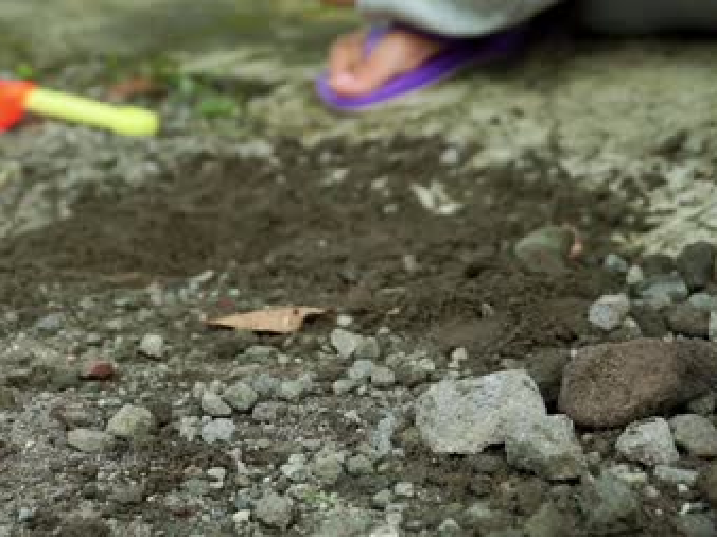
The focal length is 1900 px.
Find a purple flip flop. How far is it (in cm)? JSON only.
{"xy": [427, 71], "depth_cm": 131.8}
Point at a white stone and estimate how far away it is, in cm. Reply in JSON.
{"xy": [476, 410], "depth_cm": 94.1}
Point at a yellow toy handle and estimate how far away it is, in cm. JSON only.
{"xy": [94, 113], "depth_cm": 134.8}
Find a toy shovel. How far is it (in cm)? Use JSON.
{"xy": [37, 100], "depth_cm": 136.4}
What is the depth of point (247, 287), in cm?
111.2
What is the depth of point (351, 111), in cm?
131.8
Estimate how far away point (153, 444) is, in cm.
95.1
